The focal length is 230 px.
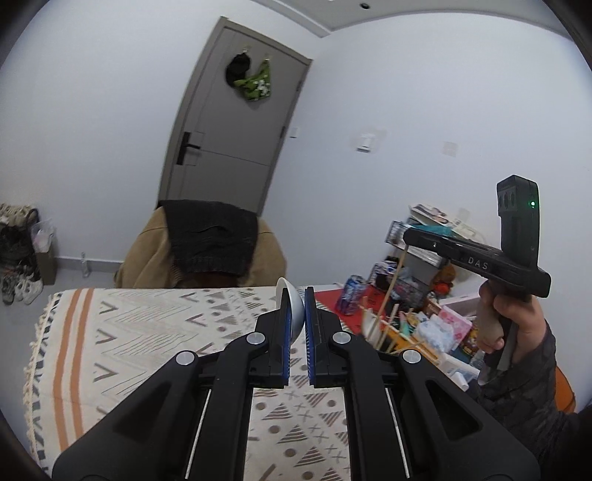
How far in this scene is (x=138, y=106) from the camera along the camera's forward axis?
103.1 centimetres

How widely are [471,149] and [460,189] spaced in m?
0.189

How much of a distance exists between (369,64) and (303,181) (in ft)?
3.158

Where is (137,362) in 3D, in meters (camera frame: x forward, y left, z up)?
(0.260, 0.258, -0.205)

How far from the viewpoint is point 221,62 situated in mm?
1201

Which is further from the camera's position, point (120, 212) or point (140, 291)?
point (120, 212)

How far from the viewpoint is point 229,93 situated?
1359mm

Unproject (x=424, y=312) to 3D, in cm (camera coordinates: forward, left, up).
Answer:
(73.5, -48.9, -28.7)

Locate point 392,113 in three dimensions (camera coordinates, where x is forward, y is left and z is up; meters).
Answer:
(1.013, -0.516, 0.665)

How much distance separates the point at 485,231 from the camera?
66.3cm

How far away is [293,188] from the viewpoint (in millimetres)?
1639

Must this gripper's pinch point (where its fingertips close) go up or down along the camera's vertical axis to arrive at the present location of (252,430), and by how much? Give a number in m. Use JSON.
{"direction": "down", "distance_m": 0.246}

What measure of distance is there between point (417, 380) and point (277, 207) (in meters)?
1.761

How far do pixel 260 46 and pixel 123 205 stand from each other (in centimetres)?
155.3

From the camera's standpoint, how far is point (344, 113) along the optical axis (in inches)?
50.38

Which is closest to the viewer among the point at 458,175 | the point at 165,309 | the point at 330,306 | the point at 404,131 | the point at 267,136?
the point at 165,309

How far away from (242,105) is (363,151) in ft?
3.160

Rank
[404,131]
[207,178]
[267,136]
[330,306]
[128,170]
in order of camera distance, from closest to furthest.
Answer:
[330,306] → [404,131] → [128,170] → [207,178] → [267,136]

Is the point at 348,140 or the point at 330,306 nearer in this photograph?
the point at 330,306

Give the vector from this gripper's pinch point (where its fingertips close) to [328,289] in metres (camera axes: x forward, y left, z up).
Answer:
(0.641, -0.113, -0.149)

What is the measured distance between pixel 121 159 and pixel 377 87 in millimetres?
1683

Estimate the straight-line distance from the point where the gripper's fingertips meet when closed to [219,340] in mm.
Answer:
344

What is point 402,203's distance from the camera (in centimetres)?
98.2

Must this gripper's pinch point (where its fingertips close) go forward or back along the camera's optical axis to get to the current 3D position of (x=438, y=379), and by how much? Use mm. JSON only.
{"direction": "back", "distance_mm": 84}

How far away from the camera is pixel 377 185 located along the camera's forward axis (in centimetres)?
109.4

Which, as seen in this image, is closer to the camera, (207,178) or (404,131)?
(404,131)

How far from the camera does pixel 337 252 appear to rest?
1282mm
